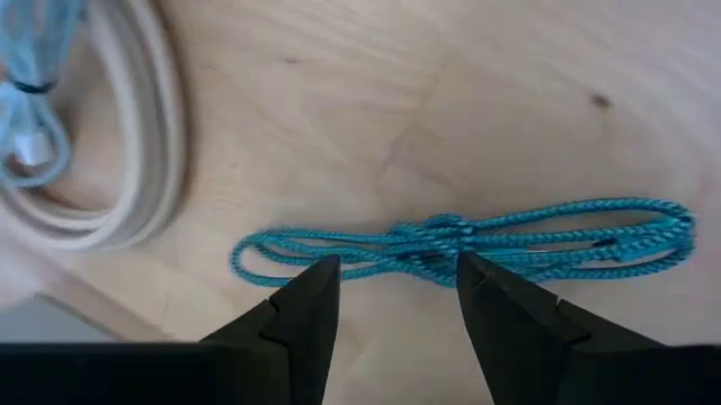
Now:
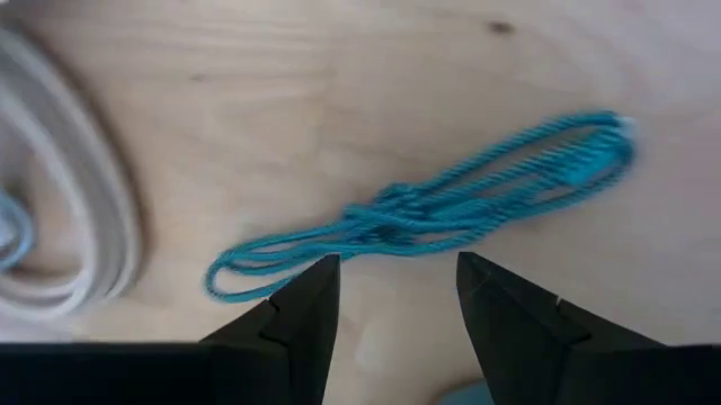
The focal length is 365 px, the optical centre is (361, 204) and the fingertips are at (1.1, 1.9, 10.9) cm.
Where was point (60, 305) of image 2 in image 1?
[71, 239]
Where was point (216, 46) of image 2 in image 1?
[320, 37]
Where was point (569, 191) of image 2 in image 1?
[616, 266]
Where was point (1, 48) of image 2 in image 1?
out of view
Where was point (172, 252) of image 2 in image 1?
[204, 218]
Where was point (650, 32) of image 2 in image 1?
out of view
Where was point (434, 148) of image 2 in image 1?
[499, 191]
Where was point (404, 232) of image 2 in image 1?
[447, 262]
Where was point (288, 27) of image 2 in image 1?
[397, 39]
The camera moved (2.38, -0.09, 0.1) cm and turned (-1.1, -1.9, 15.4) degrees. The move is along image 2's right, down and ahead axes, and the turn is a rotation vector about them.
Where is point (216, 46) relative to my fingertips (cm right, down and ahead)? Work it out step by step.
Match in image 1: (320, 37)
Lens distortion: small
Without the rotation = (320, 37) rotated by (1.1, 1.9, -15.4) degrees = (288, 45)
Disparity in x = 288 - 216 = 72 px
Pixels from centre = 288 - 361 = -73 px
Depth = (focal length * move right - pixels from centre * move ahead) / disparity = (365 * 2.38 - (-73) * 0.1) / 72 = (868.7 - (-7.3)) / 72 = 876 / 72 = 12.2 cm
Right of the camera = (x - centre x) * depth / focal length = (216 - 361) * 12.2 / 365 = -4.8 cm
Down from the camera = (y - centre y) * depth / focal length = (46 - 204) * 12.2 / 365 = -5.3 cm
From the fingertips = (right, down, depth) - fingertips = (-4.8, -5.3, 12.2) - (1.1, 1.9, 10.9) = (-5.9, -7.2, 1.3) cm
Is that point where the fingertips would close? no
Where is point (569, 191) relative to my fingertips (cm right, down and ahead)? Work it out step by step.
Match in image 1: (616, 266)
Lens distortion: small
Without the rotation = (616, 266) rotated by (1.1, 1.9, -15.4) degrees = (641, 187)
Disparity in x = 641 - 569 = 72 px
Pixels from centre = 641 - 361 = 280 px
Depth = (focal length * move right - pixels from centre * move ahead) / disparity = (365 * 2.38 - 280 * 0.1) / 72 = (868.7 - 28) / 72 = 840.7 / 72 = 11.7 cm
Right of the camera = (x - centre x) * depth / focal length = (569 - 361) * 11.7 / 365 = 6.7 cm
Down from the camera = (y - centre y) * depth / focal length = (191 - 204) * 11.7 / 365 = -0.4 cm
From the fingertips = (right, down, depth) - fingertips = (6.7, -0.4, 11.7) - (1.1, 1.9, 10.9) = (5.6, -2.3, 0.8) cm
Is that point where the fingertips would close? no
